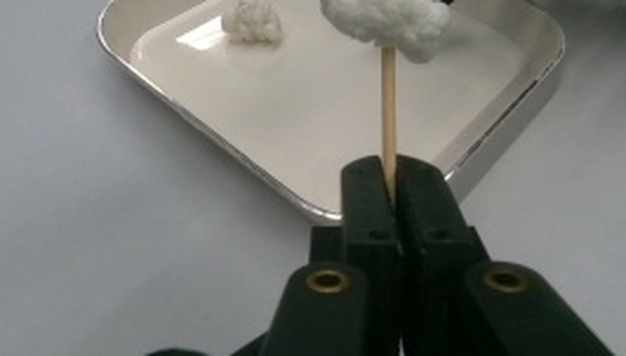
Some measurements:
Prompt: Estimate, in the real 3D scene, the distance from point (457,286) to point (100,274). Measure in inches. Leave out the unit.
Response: 4.7

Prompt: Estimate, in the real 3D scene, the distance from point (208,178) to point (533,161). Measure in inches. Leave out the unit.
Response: 4.7

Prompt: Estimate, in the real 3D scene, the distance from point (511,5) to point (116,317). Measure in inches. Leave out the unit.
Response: 8.0

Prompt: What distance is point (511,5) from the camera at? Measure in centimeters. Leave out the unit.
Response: 22.6

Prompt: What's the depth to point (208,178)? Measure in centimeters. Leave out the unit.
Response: 17.8

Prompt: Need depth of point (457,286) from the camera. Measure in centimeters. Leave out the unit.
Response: 6.9

